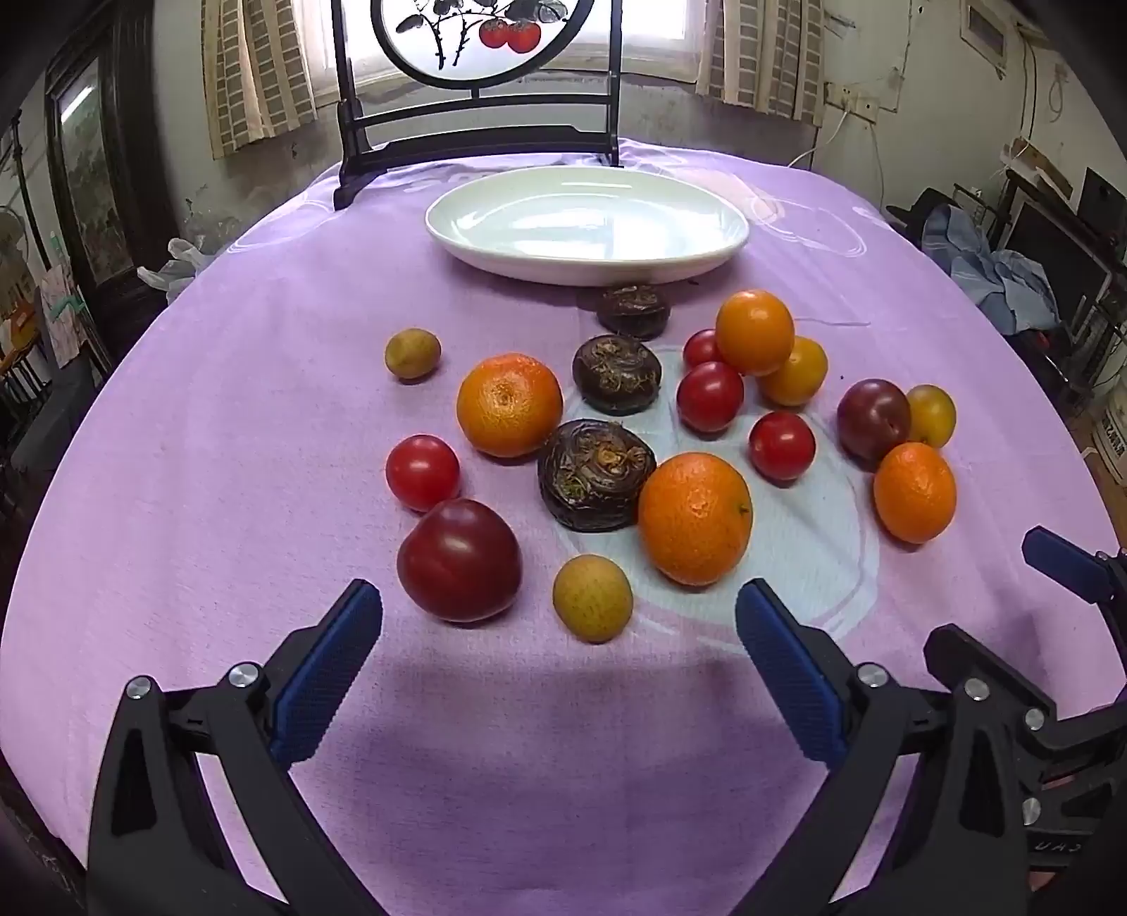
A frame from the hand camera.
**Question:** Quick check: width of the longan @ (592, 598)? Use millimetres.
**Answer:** About 28 millimetres.

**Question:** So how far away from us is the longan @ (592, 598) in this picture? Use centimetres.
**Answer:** About 12.5 centimetres.

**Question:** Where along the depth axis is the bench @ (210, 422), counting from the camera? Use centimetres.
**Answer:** About 19.5 centimetres.

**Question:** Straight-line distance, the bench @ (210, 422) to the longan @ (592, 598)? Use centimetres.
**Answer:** About 23.6 centimetres.

